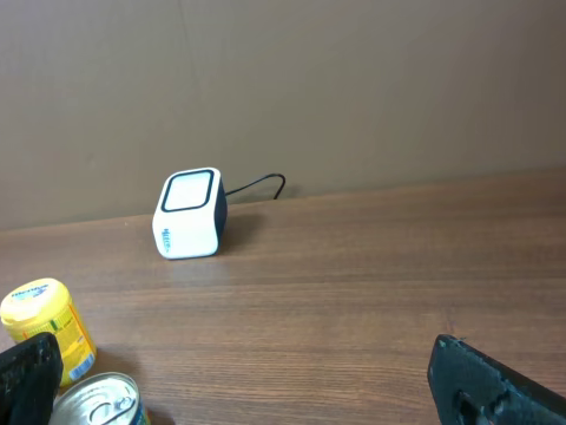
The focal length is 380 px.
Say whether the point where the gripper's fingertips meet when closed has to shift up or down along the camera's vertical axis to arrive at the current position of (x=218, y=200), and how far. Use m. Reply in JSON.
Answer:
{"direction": "up", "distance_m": 0.052}

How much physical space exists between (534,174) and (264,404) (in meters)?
0.512

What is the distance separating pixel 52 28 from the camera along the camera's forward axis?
57.8cm

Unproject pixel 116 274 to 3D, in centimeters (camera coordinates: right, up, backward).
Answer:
(-23.4, -8.7, -51.6)

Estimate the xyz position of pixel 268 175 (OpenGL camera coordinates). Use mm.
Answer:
(-27, 63, -653)

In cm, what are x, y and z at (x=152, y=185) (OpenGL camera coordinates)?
(-24.1, 4.9, -68.6)

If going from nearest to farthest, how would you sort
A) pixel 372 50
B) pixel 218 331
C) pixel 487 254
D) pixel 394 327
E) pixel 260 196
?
1. pixel 394 327
2. pixel 218 331
3. pixel 487 254
4. pixel 372 50
5. pixel 260 196

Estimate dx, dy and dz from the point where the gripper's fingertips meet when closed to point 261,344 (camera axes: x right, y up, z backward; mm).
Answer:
(-11, -89, -263)

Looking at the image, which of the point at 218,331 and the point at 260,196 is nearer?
the point at 218,331

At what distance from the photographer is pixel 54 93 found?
62.6cm

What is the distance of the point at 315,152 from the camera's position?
62.6 centimetres

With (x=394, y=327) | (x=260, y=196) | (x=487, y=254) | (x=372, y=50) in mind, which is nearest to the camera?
(x=394, y=327)

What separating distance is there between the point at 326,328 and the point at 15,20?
0.670m

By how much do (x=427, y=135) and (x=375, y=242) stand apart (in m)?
0.215

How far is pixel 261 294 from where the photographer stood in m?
0.427

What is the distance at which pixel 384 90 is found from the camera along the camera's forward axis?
57.2 centimetres

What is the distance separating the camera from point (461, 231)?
47.6cm

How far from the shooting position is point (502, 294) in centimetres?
37.1

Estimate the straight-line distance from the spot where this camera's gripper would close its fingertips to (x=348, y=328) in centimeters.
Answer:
28.4

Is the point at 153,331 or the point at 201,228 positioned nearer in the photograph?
the point at 153,331

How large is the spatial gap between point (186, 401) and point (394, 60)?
501 millimetres

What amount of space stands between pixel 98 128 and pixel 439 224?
566 mm

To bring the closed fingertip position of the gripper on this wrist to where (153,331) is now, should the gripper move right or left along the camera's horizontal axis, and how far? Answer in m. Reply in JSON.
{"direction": "left", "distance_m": 0.129}

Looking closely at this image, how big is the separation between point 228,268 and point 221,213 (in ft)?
0.300

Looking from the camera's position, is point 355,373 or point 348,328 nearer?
point 355,373

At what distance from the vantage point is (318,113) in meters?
0.598

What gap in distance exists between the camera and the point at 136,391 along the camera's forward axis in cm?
28.4
